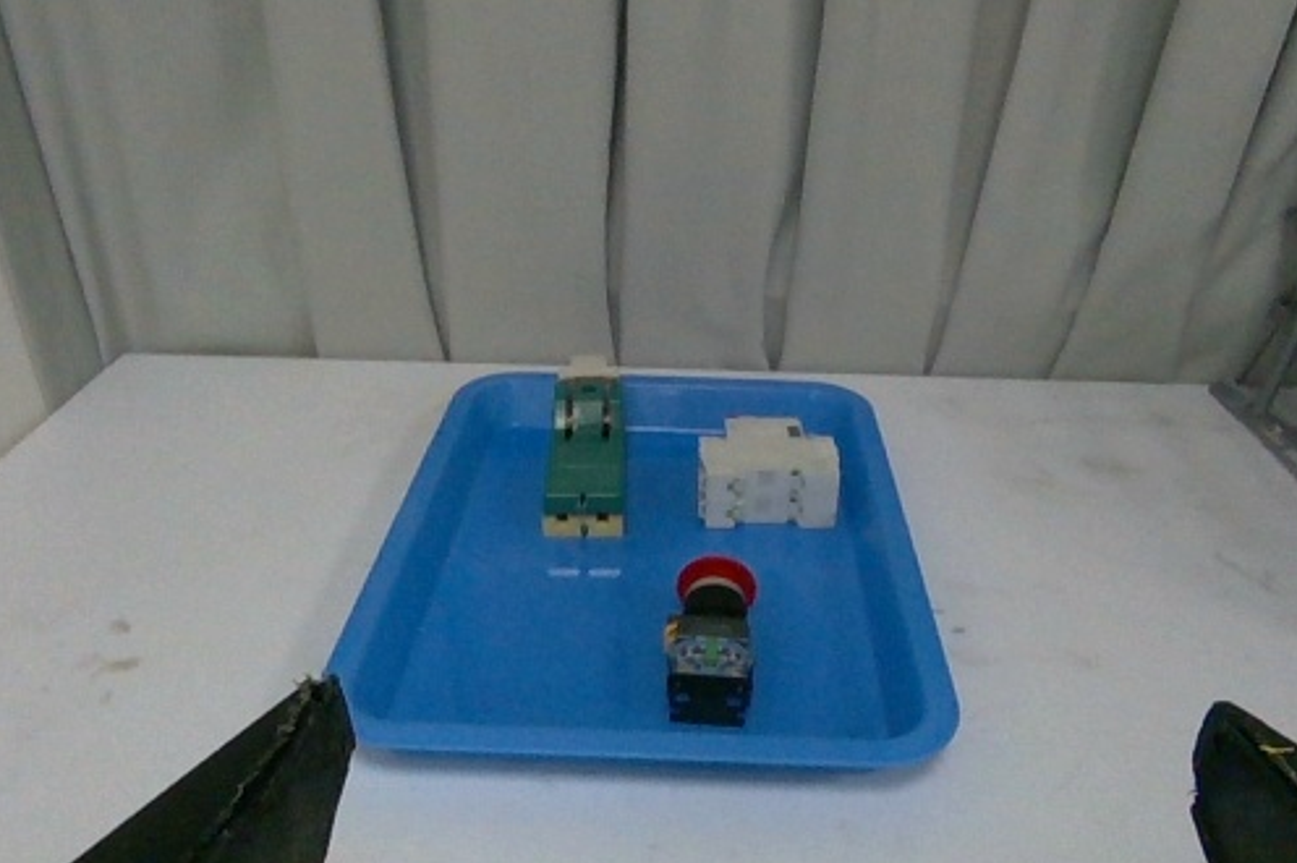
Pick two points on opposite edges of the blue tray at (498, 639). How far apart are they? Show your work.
True size ≈ 25.9 cm
Edge pixels: (376, 558), (920, 579)
Size in pixels = √((920 - 376)² + (579 - 558)²) = 544 px
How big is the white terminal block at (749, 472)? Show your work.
True size ≈ 7.6 cm
Edge pixels: (699, 472), (838, 472)
Size in pixels = 838 - 699 = 139 px
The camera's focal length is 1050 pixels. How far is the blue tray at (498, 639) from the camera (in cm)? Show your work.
Depth = focal length × true size / size in pixels = 1050 × 25.9 / 544 = 50.0 cm
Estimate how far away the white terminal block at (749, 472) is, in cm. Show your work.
Depth = focal length × true size / size in pixels = 1050 × 7.6 / 139 = 57.4 cm
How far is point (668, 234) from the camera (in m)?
0.671
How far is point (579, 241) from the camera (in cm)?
67.8
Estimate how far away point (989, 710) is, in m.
0.470
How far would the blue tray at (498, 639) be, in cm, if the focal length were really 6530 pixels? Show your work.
Depth = focal length × true size / size in pixels = 6530 × 25.9 / 544 = 310.9 cm
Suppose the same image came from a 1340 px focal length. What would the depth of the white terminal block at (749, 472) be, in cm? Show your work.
Depth = focal length × true size / size in pixels = 1340 × 7.6 / 139 = 73.3 cm
